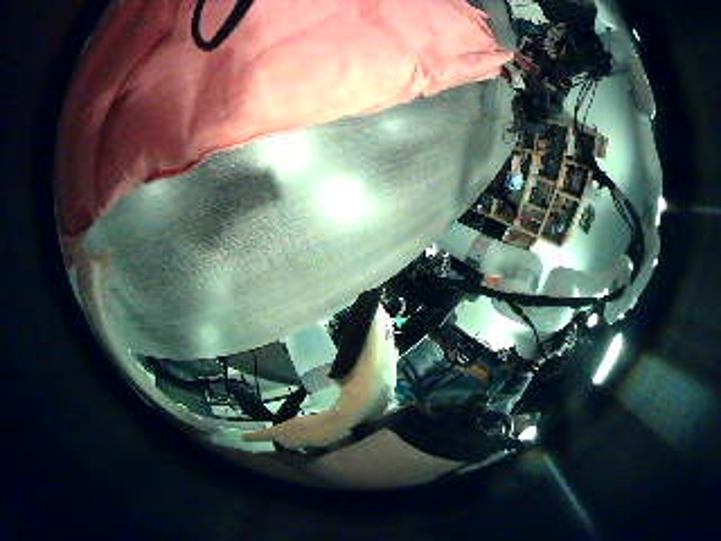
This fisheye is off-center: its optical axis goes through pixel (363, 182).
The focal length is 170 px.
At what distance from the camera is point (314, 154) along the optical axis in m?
0.134

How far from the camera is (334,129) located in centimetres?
13.7

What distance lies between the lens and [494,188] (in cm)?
142.2

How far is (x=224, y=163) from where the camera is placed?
98 millimetres

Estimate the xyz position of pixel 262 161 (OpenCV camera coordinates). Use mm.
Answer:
(-74, -16, 113)

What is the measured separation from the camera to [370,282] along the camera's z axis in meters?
0.231

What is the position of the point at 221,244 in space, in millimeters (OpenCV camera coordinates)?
(-115, 51, 108)

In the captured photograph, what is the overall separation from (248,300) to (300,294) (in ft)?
0.193

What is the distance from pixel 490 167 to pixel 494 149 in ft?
0.169

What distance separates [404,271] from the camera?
1.521 ft

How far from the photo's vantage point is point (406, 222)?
23.1cm

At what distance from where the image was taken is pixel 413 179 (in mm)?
212

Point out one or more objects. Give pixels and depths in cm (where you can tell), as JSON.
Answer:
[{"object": "table", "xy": [294, 249], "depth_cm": 14.7}, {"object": "cloth", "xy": [248, 91]}]

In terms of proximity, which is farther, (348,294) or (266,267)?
(348,294)

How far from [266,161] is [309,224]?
0.068m

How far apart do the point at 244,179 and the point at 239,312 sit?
15.2 cm

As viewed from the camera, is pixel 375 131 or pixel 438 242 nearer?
pixel 375 131

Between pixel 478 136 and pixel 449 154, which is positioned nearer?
pixel 449 154
